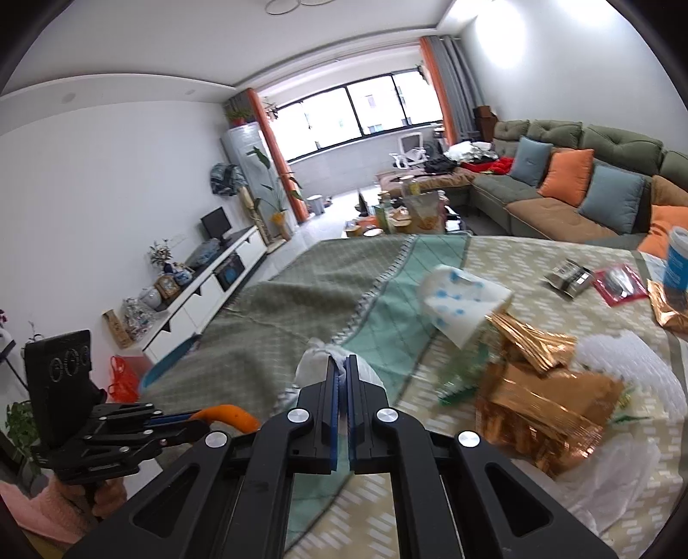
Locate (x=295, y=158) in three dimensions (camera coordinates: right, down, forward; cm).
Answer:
(-82.8, -259.9, 445.7)

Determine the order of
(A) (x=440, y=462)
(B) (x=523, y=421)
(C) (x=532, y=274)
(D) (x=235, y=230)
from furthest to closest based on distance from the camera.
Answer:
(D) (x=235, y=230)
(C) (x=532, y=274)
(B) (x=523, y=421)
(A) (x=440, y=462)

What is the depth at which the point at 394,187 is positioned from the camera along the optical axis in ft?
6.62

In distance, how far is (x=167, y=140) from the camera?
6.454ft

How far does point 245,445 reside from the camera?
70 millimetres

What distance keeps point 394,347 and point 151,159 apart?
2756 millimetres

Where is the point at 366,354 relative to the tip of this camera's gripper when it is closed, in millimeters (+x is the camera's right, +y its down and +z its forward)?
(24, 19, 118)

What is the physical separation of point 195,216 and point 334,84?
3473 millimetres

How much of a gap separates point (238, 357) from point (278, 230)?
10.747 ft

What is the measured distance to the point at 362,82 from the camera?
3.59 m

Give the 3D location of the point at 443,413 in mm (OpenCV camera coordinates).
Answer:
(76, 86, 170)

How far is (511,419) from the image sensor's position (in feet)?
0.41

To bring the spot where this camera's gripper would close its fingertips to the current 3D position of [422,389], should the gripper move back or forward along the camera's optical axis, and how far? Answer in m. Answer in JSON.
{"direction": "forward", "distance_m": 0.064}

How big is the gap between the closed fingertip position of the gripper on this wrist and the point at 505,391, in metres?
0.11

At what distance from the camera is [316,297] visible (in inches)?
13.42

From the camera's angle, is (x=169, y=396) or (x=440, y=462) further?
(x=169, y=396)

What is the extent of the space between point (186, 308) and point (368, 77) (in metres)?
4.70

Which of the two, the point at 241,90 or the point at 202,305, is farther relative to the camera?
the point at 241,90

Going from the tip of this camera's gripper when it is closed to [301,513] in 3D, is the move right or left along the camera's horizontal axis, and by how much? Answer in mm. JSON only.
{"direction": "left", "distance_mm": 28}

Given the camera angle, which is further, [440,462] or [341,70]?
[341,70]

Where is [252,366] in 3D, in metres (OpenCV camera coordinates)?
(-0.094, 0.075, 0.268)

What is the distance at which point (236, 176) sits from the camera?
2.77m

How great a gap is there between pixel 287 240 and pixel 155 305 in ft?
6.51

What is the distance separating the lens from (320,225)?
11.235ft

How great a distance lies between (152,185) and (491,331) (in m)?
2.67

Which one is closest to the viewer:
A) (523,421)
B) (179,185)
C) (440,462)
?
(440,462)

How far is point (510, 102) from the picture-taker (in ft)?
6.08
